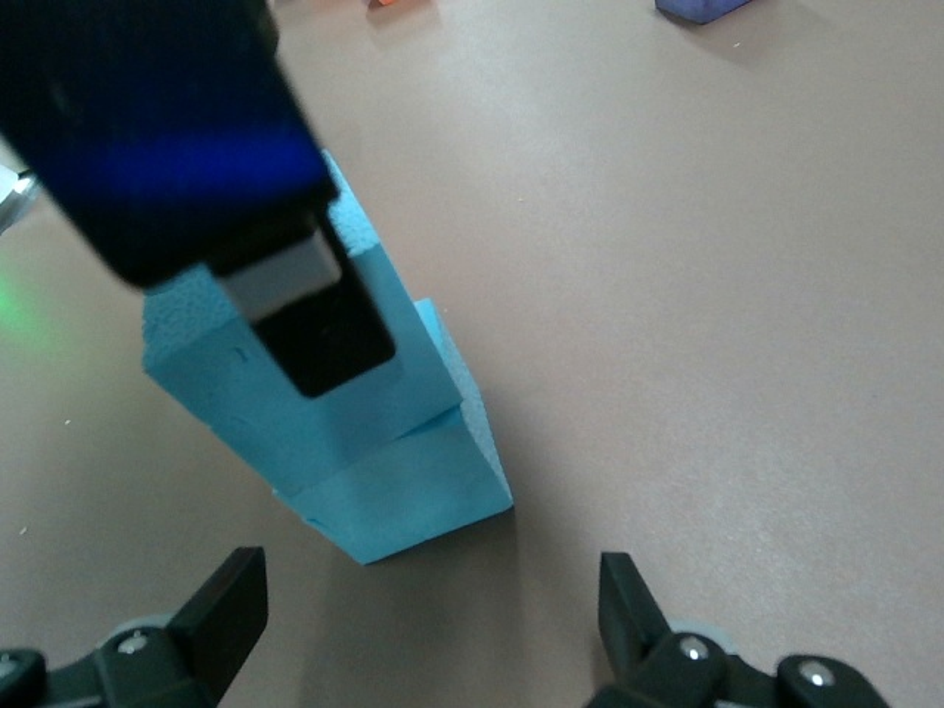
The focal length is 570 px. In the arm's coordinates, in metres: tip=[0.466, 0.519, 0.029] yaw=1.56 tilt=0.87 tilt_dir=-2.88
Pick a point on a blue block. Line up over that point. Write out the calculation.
Blue block: pixel (434, 483)
Going straight down, the gripper lands at: (479, 606)
Error right in the image ~ -0.005 m
Error up in the image ~ 0.030 m
Image right, in the arm's axes = (cos(yaw), sin(yaw)) = (cos(1.56), sin(1.56)) = (0.011, 1.000)
Image up, in the arm's axes = (-sin(yaw), cos(yaw)) = (-1.000, 0.011)
Move = error right * image right + error up * image up = -0.005 * (0.011, 1.000) + 0.030 * (-1.000, 0.011) = (-0.030, -0.005) m
Goal = tip + move = (0.466, 0.519) + (-0.030, -0.005) = (0.436, 0.514) m
Distance to move = sqrt((-0.030)**2 + (-0.005)**2) = 0.030 m
Lined up already (within 0.02 m)? 0.030 >= 0.02, so no
